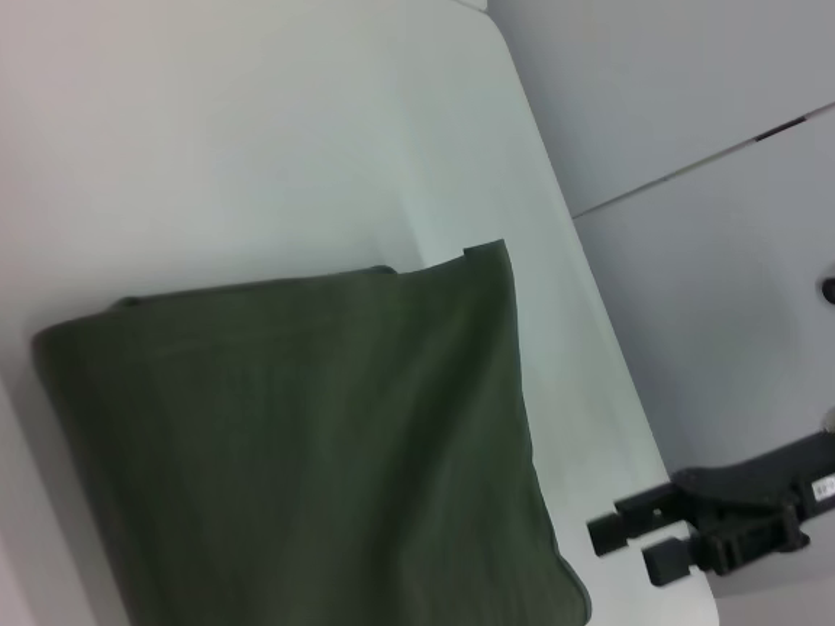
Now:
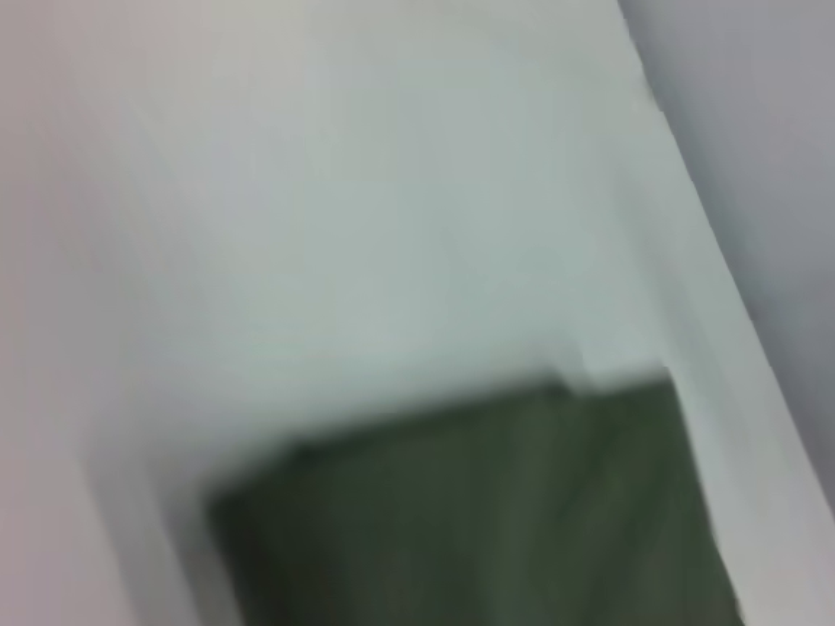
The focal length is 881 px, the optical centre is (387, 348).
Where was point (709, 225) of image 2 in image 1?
[546, 153]
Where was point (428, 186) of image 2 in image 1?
[274, 102]
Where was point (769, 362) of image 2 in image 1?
[596, 281]
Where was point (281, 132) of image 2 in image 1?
[125, 42]
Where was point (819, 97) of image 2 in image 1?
[644, 33]
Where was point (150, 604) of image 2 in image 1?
[7, 478]
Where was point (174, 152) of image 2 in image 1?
[16, 57]
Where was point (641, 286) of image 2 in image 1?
[479, 206]
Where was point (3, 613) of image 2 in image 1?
out of view
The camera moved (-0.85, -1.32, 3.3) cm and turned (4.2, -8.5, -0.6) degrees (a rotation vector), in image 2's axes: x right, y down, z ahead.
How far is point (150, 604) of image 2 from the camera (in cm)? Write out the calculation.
In image 1: (7, 478)
Lens distortion: small
With the camera's turn undone = (7, 478) rotated by (-4.2, 8.5, 0.6) degrees = (148, 533)
Parallax in y = 533 - 604 = -71 px
Pixels from centre = 533 - 348 = 185 px
Depth = (focal length * move down - pixels from centre * move ahead) / parallax = (881 * (-1.32) - 185 * 3.3) / (-71) = (-1162.92 - 610.5) / (-71) = -1773.42 / (-71) = 25.0 cm
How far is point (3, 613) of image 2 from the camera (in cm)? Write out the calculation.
In image 1: out of view, so can't triangulate
Depth ~ 22.4 cm
